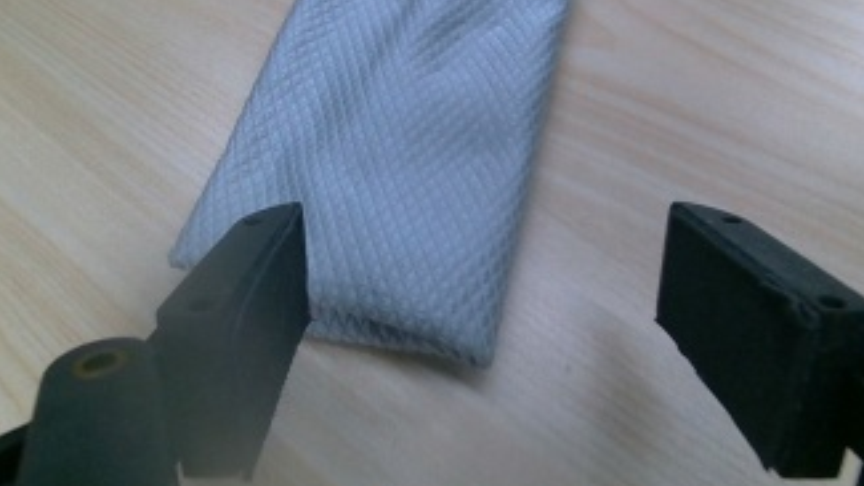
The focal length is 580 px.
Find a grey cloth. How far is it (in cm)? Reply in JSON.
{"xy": [392, 120], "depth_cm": 13.9}
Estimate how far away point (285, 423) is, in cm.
11.7
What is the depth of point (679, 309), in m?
0.091
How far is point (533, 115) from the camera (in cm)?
13.9
